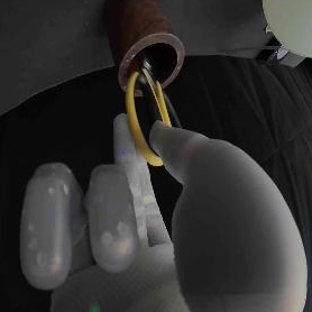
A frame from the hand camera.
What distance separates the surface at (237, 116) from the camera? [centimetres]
Looks like 75.7 centimetres.
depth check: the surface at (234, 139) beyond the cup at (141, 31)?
Yes.
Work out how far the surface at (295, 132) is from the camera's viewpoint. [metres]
0.950 metres.
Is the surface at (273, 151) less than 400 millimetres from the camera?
No.
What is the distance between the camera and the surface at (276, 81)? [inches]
That's 41.1 inches.
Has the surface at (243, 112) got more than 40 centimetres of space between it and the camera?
Yes.
